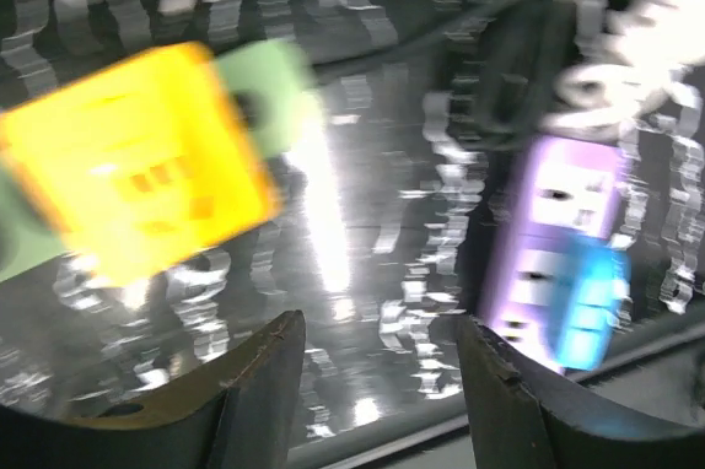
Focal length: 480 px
[INFO] the purple power strip distance along gripper axis (cm): 12.3
[INFO] the purple power strip side-to-side offset (cm; count right as positive): 10.1
